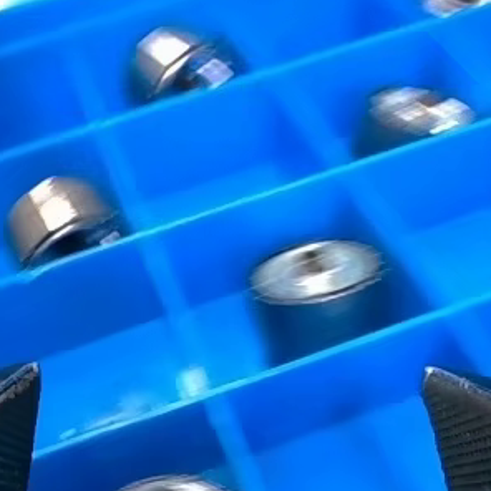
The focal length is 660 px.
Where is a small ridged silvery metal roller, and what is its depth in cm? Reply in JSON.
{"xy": [315, 291], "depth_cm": 15.1}
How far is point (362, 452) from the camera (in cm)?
15.0
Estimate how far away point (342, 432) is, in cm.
15.4
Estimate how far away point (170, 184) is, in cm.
19.7
